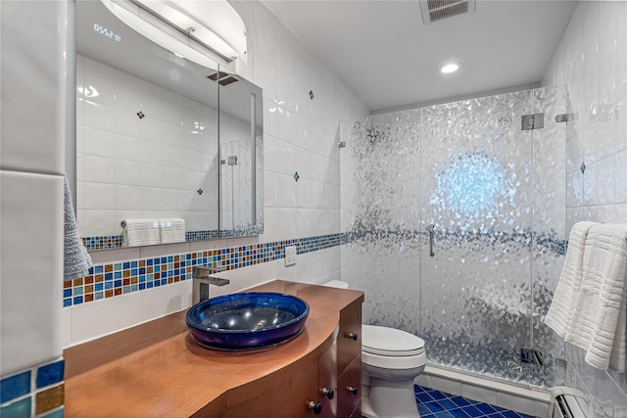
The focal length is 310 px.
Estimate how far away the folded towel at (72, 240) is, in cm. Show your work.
Opposite edges: (66, 177), (66, 280)
Actual size: about 16.8 cm
Size in pixels = 280 - 177 = 103 px
Distance from the camera = focal length * actual size / size in pixels = 310 * 16.8 / 103 = 50.6 cm
